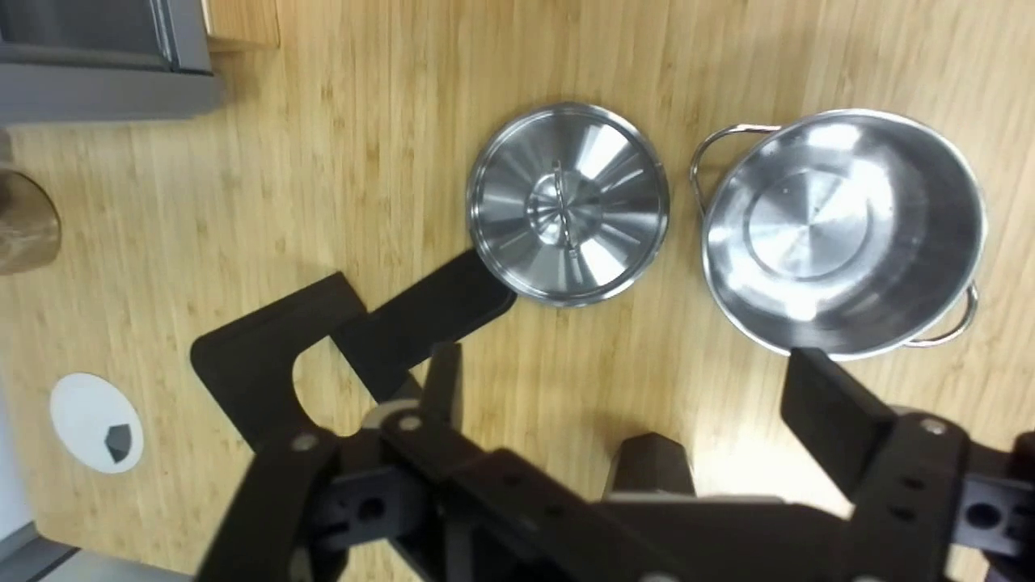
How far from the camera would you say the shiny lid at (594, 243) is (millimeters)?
about 360 mm

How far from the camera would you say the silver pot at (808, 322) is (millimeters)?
about 319 mm

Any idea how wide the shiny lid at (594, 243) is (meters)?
about 0.122 m

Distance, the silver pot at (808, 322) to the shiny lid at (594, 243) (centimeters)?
about 12.6 cm

